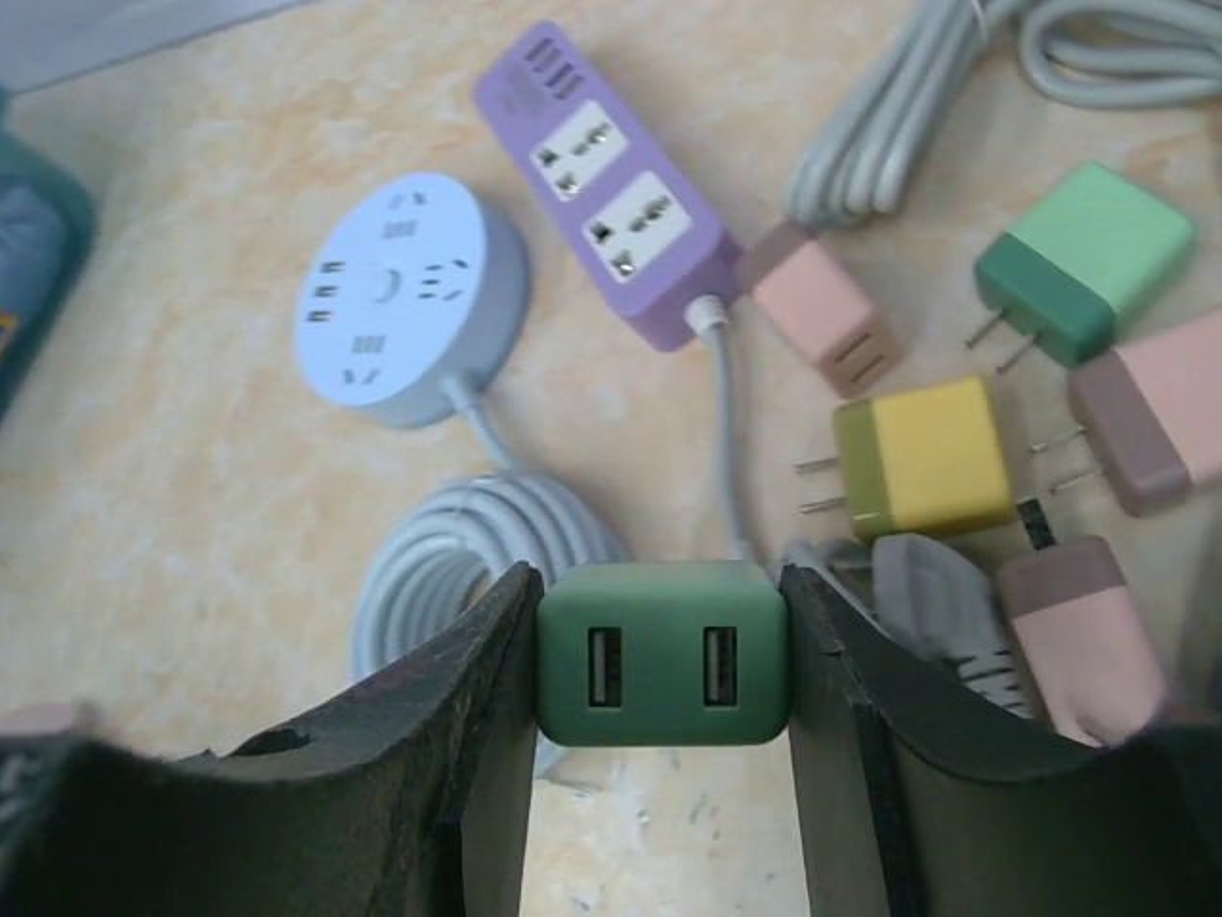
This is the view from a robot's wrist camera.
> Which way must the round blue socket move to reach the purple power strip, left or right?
Right
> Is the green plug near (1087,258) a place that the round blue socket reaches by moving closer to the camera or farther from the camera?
Closer
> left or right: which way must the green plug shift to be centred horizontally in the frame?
Left
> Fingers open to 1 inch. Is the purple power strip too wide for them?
Yes
